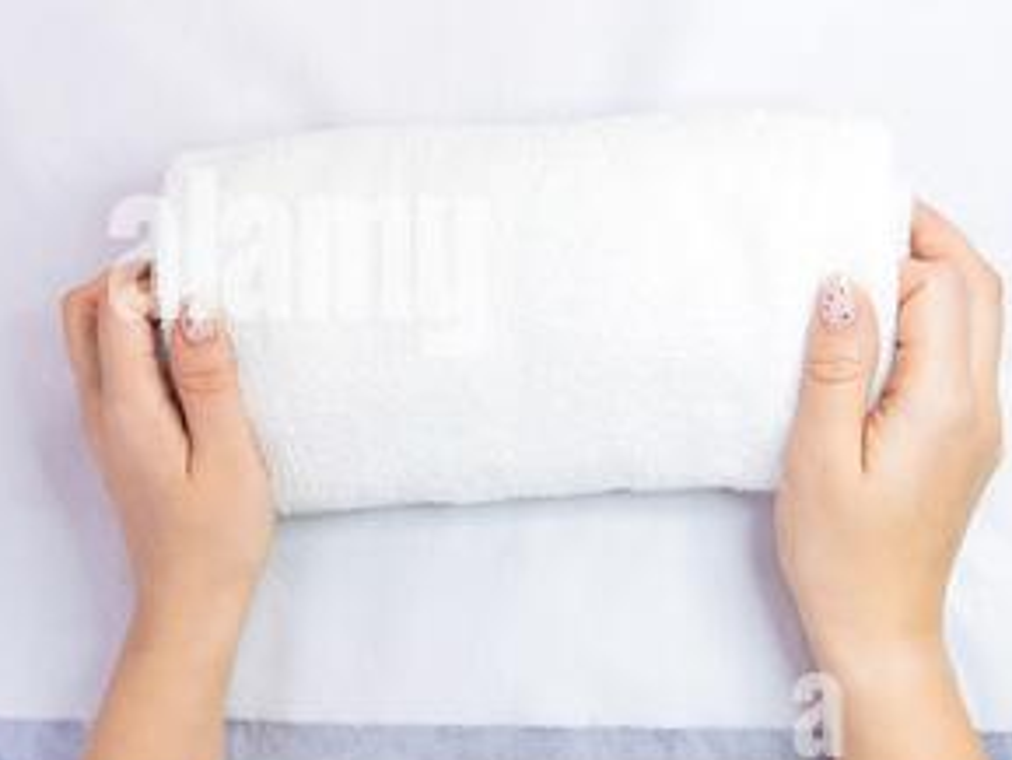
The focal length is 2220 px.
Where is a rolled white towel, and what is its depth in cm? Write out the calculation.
Position in the image: (527, 299)
Edge pixels: (169, 320), (898, 264)
Apparent size = √((898 − 169)² + (320 − 264)²) = 731 px
Actual size ≈ 30.0 cm
Depth = focal length × actual size ÷ apparent size = 2220 × 30.0 ÷ 731 = 91.1 cm
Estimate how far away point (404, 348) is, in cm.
91.5
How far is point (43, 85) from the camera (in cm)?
104.1
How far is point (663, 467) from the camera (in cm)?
91.6
